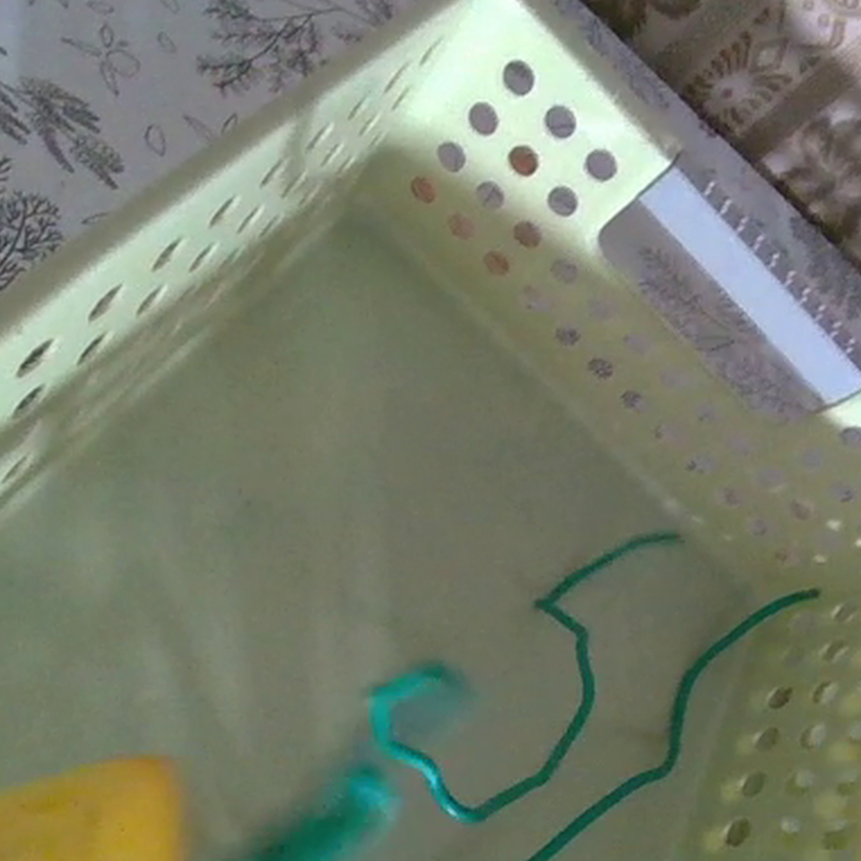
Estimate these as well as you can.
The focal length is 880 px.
How far are the tips of the gripper jaws from the yellow basket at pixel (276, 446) in cm? Answer in a sentence. -> The fingertips are 15 centimeters from the yellow basket.
